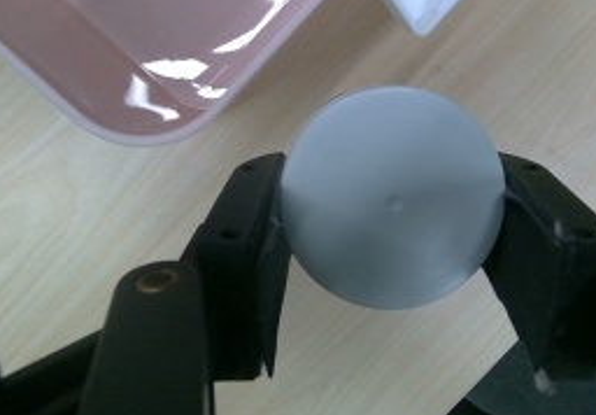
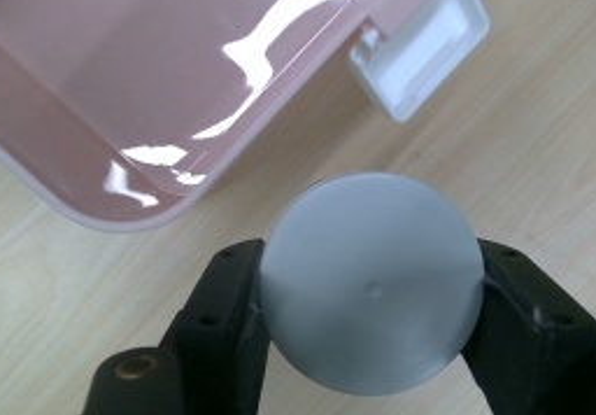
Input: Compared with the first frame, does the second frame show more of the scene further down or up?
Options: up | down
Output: up
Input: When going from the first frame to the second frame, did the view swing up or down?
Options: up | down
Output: up
